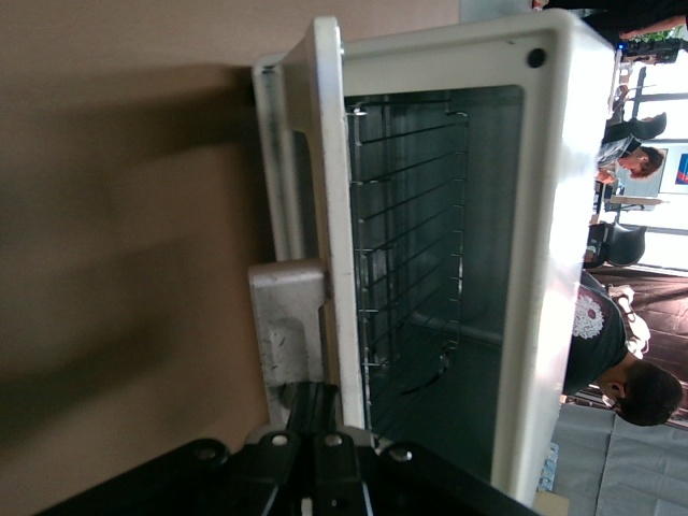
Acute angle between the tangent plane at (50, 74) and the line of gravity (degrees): 90°
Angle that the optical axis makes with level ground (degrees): 33°
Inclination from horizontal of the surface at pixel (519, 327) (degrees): 71°
